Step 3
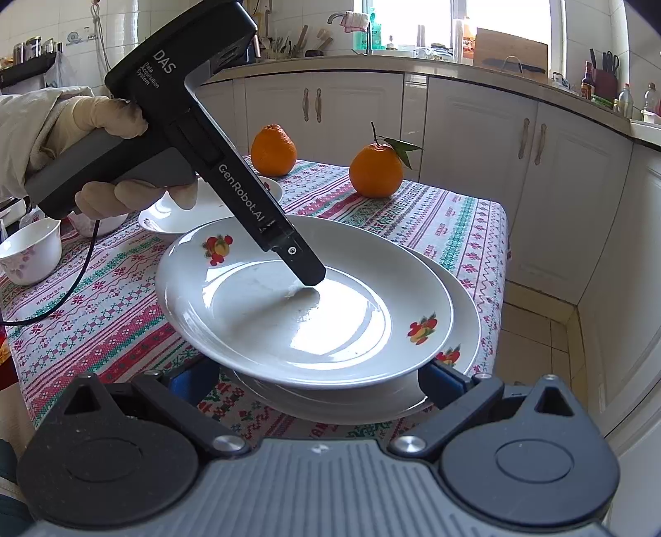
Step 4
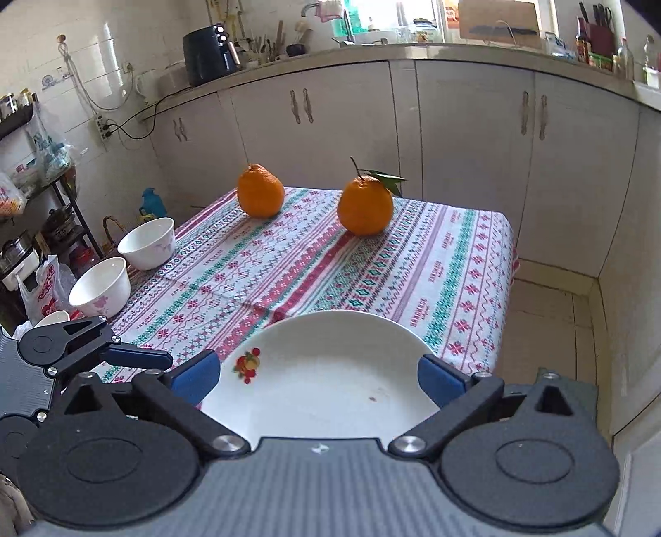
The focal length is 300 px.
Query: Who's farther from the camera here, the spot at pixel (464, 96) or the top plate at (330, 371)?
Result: the spot at pixel (464, 96)
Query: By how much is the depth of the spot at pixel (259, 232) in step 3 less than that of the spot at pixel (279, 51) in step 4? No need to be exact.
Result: 1173 mm
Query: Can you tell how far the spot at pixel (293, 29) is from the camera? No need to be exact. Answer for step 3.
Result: 1319 mm
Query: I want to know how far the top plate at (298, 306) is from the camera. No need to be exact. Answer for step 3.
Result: 170 mm
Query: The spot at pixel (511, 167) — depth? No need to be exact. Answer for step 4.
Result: 801 mm
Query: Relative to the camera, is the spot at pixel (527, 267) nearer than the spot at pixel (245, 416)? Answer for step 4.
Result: no
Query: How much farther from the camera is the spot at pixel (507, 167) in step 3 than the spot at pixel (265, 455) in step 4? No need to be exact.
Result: 786 mm
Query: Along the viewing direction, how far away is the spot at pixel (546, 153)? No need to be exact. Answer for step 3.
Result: 727 mm
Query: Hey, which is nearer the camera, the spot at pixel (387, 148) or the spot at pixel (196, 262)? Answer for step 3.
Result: the spot at pixel (196, 262)
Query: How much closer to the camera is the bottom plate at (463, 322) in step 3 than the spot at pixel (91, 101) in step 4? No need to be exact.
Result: 1015 mm
